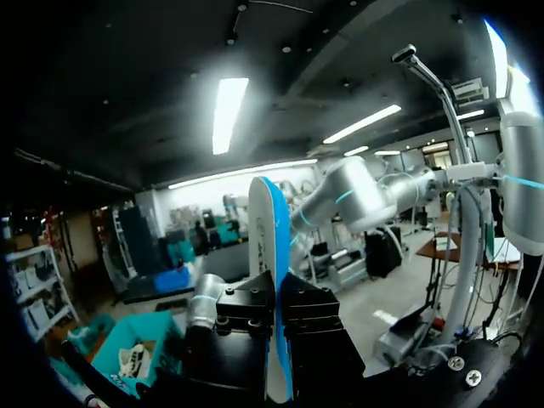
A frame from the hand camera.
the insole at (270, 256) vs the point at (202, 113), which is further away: Farther: the point at (202, 113)
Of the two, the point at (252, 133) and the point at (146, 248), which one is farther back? The point at (252, 133) is further.
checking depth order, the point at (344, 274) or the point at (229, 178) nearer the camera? I'd say the point at (344, 274).
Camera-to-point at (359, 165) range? The camera is 0.39m from the point at (359, 165).
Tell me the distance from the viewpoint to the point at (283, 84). That's 2.22m.
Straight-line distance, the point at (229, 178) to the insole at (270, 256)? 4.85m or so.
